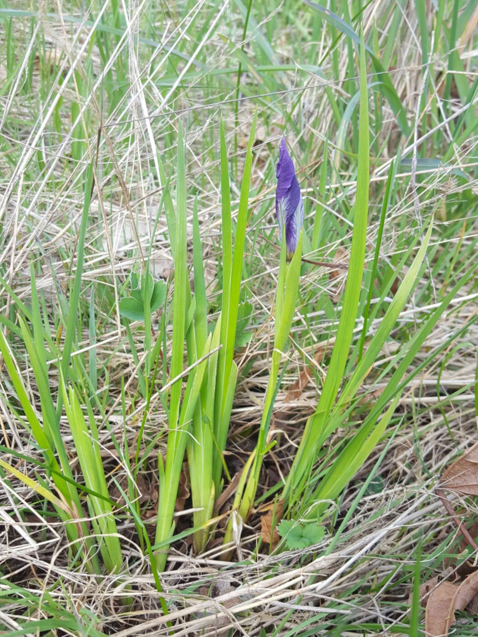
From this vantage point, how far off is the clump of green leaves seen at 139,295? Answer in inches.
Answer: 17.4 inches
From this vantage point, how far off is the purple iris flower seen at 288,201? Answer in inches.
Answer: 15.2 inches
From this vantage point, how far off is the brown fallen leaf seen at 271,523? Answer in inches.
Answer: 16.6 inches
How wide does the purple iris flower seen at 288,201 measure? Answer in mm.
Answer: 14 millimeters
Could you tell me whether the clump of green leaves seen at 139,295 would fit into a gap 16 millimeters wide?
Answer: no
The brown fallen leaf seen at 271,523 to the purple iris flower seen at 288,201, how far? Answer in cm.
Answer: 17.6 centimeters
